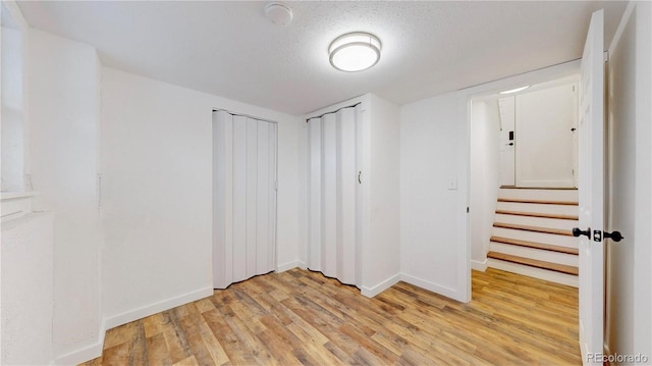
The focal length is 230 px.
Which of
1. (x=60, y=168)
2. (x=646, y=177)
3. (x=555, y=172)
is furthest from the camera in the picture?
(x=555, y=172)

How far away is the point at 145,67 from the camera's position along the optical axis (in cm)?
192

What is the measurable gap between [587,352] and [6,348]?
112 inches

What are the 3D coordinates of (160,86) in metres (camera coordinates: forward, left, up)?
(2.18, 1.56, 0.91)

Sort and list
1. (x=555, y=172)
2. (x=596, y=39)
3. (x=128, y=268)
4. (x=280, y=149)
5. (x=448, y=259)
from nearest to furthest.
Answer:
1. (x=596, y=39)
2. (x=128, y=268)
3. (x=448, y=259)
4. (x=280, y=149)
5. (x=555, y=172)

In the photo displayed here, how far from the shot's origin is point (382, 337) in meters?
1.81

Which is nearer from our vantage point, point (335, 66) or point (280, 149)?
point (335, 66)

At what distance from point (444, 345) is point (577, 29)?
2.29 meters

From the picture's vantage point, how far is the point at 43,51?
149cm

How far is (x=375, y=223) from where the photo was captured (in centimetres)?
257

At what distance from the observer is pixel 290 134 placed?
3287 millimetres

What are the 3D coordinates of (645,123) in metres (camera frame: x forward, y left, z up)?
(1.03, -1.43, 0.26)

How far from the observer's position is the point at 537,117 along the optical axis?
4.44 m

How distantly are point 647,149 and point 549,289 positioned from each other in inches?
90.4

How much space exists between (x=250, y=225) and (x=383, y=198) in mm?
1674

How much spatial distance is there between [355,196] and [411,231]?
0.84 meters

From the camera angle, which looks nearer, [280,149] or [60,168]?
[60,168]

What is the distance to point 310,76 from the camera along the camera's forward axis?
210 centimetres

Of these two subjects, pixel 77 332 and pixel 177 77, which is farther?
pixel 177 77

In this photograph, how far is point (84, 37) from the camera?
5.03 feet

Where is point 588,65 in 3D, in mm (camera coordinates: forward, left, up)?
(1339, -1523, 680)

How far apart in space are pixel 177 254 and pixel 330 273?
1.73m

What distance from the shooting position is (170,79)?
6.98 feet
